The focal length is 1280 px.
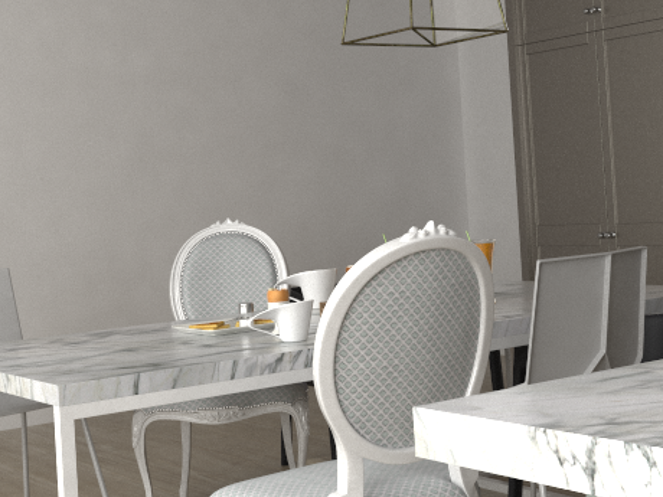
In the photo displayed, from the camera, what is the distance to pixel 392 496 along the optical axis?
7.07 feet

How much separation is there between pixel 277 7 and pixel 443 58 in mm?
1019

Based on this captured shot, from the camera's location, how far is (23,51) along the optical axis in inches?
214

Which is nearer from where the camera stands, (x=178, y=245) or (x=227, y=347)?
(x=227, y=347)

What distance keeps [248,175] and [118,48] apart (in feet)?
2.78

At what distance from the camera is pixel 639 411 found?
88cm

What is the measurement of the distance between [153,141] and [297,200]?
31.1 inches

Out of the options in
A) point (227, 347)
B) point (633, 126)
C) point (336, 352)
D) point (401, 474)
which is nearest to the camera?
point (336, 352)

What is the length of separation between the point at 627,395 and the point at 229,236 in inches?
118

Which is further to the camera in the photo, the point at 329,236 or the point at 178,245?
the point at 329,236

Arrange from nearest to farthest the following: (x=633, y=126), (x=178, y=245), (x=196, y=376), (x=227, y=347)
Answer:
(x=196, y=376)
(x=227, y=347)
(x=633, y=126)
(x=178, y=245)

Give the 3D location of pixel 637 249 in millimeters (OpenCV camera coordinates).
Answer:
(630, 4, 2597)

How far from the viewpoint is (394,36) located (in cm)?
648

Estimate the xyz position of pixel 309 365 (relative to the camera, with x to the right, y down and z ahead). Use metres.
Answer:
(-0.04, 0.23, 2.57)

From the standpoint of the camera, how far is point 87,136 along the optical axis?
18.4 feet

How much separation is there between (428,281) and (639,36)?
3.16 m

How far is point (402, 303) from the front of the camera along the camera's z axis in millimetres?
2081

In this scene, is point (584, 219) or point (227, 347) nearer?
point (227, 347)

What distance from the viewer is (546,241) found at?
5483 millimetres

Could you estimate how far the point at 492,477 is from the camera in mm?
3889

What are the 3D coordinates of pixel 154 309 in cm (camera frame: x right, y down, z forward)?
(-78, 26, 577)

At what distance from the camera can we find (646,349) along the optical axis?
2.70 meters

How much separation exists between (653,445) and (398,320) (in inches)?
52.1
